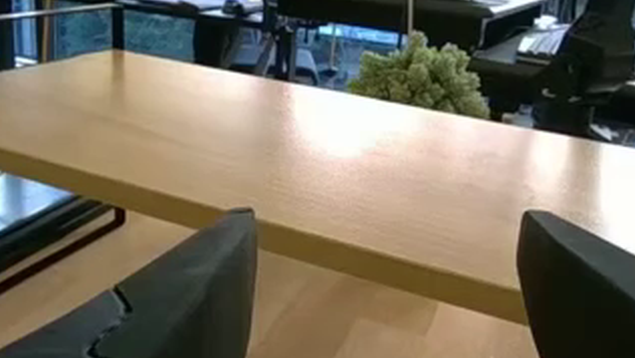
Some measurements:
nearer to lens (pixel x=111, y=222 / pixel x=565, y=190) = pixel x=565, y=190
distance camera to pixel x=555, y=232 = 9.6 cm
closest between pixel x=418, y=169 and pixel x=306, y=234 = pixel x=306, y=234
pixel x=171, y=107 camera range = 37.0 cm
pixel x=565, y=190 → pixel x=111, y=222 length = 37.1 cm
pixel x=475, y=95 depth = 64.5 cm
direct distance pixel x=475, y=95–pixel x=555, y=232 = 57.0 cm
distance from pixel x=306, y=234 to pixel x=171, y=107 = 16.7 cm
